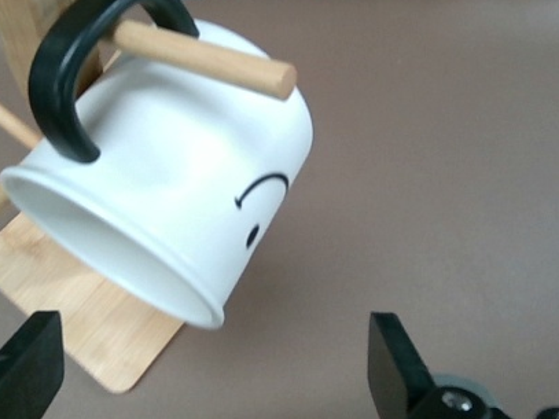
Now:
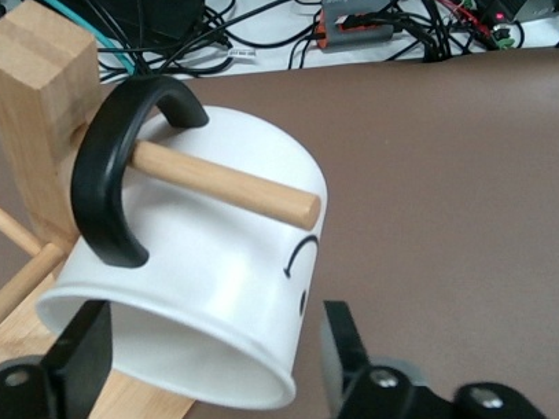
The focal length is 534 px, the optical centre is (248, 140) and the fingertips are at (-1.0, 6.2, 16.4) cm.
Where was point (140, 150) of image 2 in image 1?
[122, 27]
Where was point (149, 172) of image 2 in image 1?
[130, 50]
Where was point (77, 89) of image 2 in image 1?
out of view
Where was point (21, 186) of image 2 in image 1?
[16, 73]
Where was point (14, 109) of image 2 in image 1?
out of view
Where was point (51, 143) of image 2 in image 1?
[36, 20]
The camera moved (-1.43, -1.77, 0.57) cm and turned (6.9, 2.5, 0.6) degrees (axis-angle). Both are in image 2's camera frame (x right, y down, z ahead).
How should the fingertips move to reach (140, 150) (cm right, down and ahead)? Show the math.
In image 1: (122, 27)
Lens distortion: small
Without the rotation = (122, 27) rotated by (-6.9, -2.5, -0.6) degrees = (99, 93)
Shift in y = 93 - 150 = -57 px
Pixels from centre = 93 - 140 = -47 px
Depth = (focal length × move down - pixels from centre × move ahead) / shift = (534 × (-1.77) - (-47) × 0.57) / (-57) = (-945.18 - (-26.79)) / (-57) = -918.39 / (-57) = 16.1 cm
Right of the camera = (x - centre x) × depth / focal length = (140 - 248) × 16.1 / 534 = -3.3 cm
Down from the camera = (y - centre y) × depth / focal length = (150 - 140) × 16.1 / 534 = 0.3 cm
From the fingertips = (right, down, depth) - fingertips = (-3.3, 0.3, 16.1) - (-1.0, 6.2, 16.4) = (-2.3, -5.9, -0.3) cm
Between the fingers? no
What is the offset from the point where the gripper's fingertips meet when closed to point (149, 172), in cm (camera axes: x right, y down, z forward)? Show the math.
In image 1: (130, 50)
Lens distortion: small
Without the rotation = (130, 50) rotated by (-6.9, -2.5, -0.6) degrees = (106, 116)
Shift in y = 116 - 172 = -56 px
Pixels from centre = 116 - 140 = -24 px
Depth = (focal length × move down - pixels from centre × move ahead) / shift = (534 × (-1.77) - (-24) × 0.57) / (-56) = (-945.18 - (-13.68)) / (-56) = -931.5 / (-56) = 16.6 cm
Right of the camera = (x - centre x) × depth / focal length = (149 - 248) × 16.6 / 534 = -3.1 cm
Down from the camera = (y - centre y) × depth / focal length = (172 - 140) × 16.6 / 534 = 1.0 cm
From the fingertips = (right, down, depth) - fingertips = (-3.1, 1.0, 16.6) - (-1.0, 6.2, 16.4) = (-2.1, -5.2, 0.2) cm
Between the fingers? no
